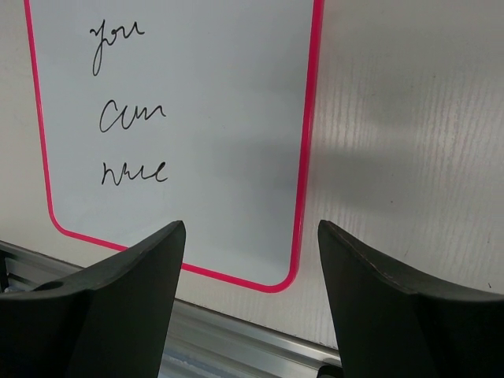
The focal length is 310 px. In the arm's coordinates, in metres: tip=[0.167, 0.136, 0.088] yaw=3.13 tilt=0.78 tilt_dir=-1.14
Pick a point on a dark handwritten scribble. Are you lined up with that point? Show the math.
Dark handwritten scribble: pixel (98, 31)
Spot straight below the gripper: (295, 197)
Offset right in the picture ≈ -0.176 m
Offset up in the picture ≈ 0.133 m
Picture right, in the arm's axes = (cos(yaw), sin(yaw)) = (cos(3.13), sin(3.13)) = (-1.000, 0.012)
Picture up, in the arm's axes = (-sin(yaw), cos(yaw)) = (-0.012, -1.000)
Move = offset right × picture right + offset up × picture up = -0.176 × (-1.000, 0.012) + 0.133 × (-0.012, -1.000) = (0.174, -0.135) m
New position = tip + move = (0.167, 0.136) + (0.174, -0.135) = (0.341, 0.001) m
Length of the move = √(0.174² + (-0.135)²) = 0.220 m
Lined up (within 0.02 m)? 0.220 ≥ 0.02, so no
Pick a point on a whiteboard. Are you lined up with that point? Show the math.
Whiteboard: pixel (176, 102)
Spot straight below the gripper: (295, 197)
Offset right in the picture ≈ -0.099 m
Offset up in the picture ≈ 0.071 m
Picture right, in the arm's axes = (cos(yaw), sin(yaw)) = (cos(3.13), sin(3.13)) = (-1.000, 0.012)
Picture up, in the arm's axes = (-sin(yaw), cos(yaw)) = (-0.012, -1.000)
Move = offset right × picture right + offset up × picture up = -0.099 × (-1.000, 0.012) + 0.071 × (-0.012, -1.000) = (0.098, -0.072) m
New position = tip + move = (0.167, 0.136) + (0.098, -0.072) = (0.265, 0.064) m
Length of the move = √(0.098² + (-0.072)²) = 0.122 m
Lined up (within 0.02 m)? 0.122 ≥ 0.02, so no
